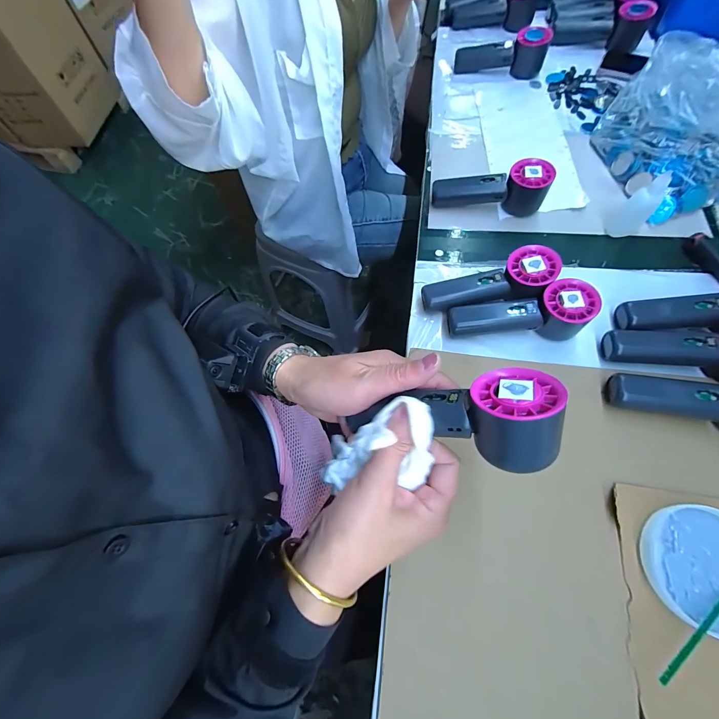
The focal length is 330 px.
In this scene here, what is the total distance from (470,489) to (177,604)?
0.459 metres

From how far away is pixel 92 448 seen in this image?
15.6 cm

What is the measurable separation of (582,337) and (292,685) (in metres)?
0.435

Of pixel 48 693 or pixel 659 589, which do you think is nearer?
pixel 48 693

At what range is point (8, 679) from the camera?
4.99 inches

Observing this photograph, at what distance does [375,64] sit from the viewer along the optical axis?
2.024 ft

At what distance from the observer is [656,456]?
0.335 m

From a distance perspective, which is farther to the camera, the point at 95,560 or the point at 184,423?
the point at 184,423

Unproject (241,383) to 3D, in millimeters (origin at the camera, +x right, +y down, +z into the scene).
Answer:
(-110, 22, 302)

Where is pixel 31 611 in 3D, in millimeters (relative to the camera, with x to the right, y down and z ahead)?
(-137, 106, 134)

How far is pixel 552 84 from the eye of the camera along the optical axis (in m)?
0.600

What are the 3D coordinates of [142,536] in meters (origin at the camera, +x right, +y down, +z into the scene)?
(-0.122, 0.099, 0.181)

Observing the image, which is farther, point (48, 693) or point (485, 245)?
point (485, 245)

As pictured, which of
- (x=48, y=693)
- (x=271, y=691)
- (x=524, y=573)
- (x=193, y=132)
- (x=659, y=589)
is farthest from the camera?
(x=524, y=573)

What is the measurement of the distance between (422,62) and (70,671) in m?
1.473

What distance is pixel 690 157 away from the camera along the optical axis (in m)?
0.459

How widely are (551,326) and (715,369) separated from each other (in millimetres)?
172

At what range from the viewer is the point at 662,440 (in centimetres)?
33.8

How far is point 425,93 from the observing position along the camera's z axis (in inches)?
45.12

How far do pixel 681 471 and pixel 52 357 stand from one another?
1.678ft

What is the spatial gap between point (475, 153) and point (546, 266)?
0.927 ft

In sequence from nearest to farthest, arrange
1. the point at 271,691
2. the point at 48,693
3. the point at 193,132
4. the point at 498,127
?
1. the point at 48,693
2. the point at 271,691
3. the point at 193,132
4. the point at 498,127

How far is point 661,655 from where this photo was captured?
0.272m
